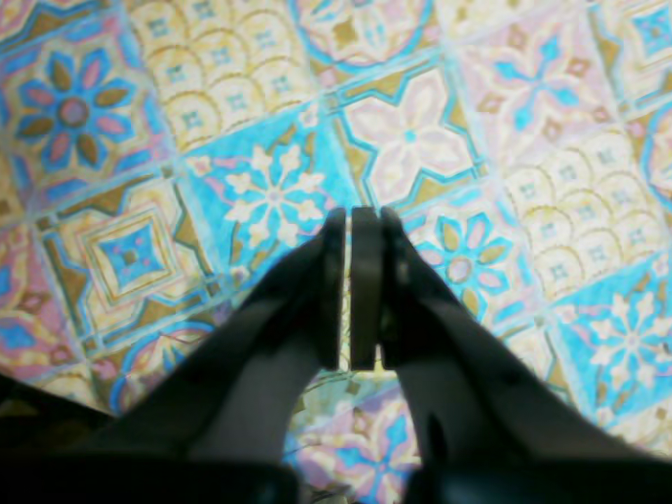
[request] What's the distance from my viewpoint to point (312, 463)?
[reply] about 233 millimeters
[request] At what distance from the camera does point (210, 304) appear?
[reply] about 236 millimeters
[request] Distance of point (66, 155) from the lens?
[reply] about 239 millimeters
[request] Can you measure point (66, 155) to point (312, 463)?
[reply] about 239 millimeters
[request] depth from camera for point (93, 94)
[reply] about 240 millimeters
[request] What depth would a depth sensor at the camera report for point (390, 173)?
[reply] about 237 millimeters
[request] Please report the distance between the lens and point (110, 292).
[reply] about 236 millimeters
